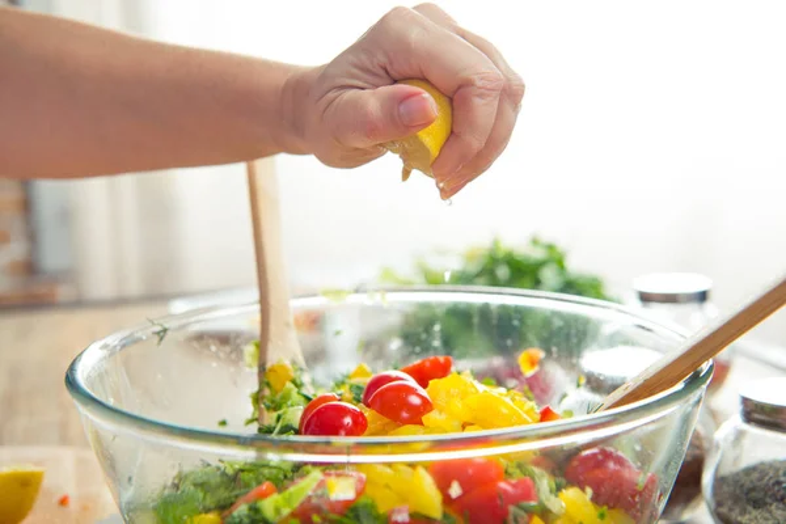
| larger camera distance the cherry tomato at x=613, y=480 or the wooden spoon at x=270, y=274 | the wooden spoon |
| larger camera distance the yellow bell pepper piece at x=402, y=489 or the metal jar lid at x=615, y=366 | the metal jar lid |
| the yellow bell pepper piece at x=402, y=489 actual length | 1.7in |
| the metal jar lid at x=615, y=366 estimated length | 1.9in |
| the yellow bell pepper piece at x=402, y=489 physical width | 0.9in |
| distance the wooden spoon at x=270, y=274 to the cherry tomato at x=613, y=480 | 11.9in |
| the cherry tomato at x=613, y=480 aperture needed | 1.1in |
